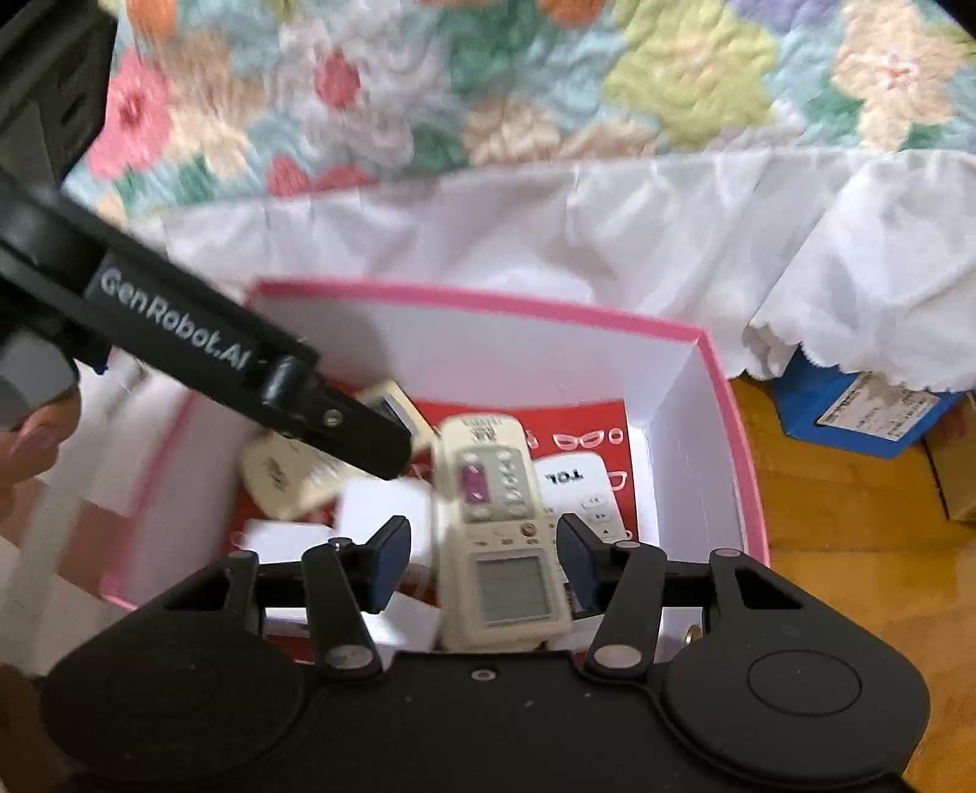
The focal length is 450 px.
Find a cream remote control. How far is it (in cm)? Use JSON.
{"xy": [503, 598], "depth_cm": 21.3}
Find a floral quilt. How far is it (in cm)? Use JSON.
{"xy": [232, 97], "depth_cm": 24.7}
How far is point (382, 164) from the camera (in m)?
0.27
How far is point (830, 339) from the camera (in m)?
0.26
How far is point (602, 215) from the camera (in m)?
0.28
